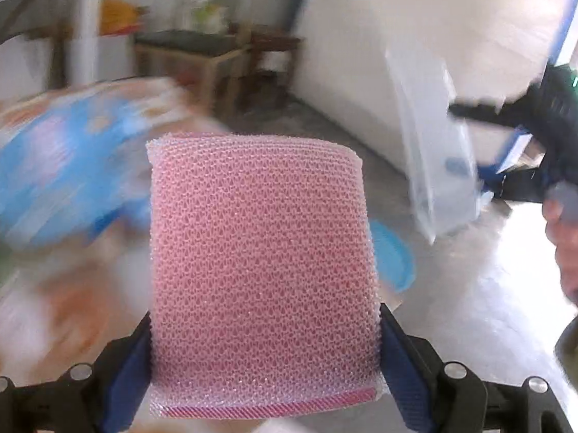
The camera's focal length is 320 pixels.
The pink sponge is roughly 72 millimeters across.
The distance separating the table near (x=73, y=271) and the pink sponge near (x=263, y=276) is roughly 195 millimeters.
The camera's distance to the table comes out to 214 millimeters.
